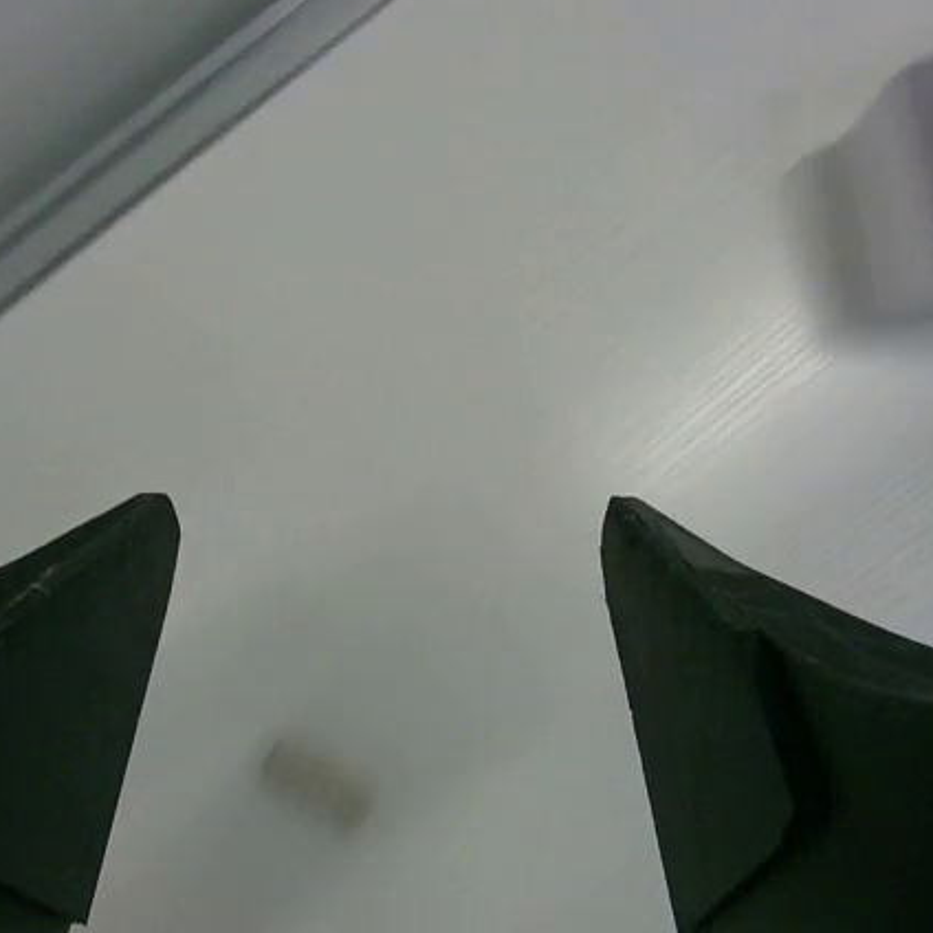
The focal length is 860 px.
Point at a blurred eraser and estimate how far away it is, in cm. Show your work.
Location: (315, 784)
Edge pixels: (264, 751), (369, 811)
Span in the image = √((369 − 264)² + (811 − 751)²) = 121 px
True span ≈ 5.8 cm
Distance = focal length × true span / span in the image = 860 × 5.8 / 121 = 41.2 cm
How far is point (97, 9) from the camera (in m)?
0.429
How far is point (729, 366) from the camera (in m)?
0.410
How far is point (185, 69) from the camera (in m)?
0.482
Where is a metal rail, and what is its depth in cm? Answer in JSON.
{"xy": [84, 207], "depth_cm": 47.2}
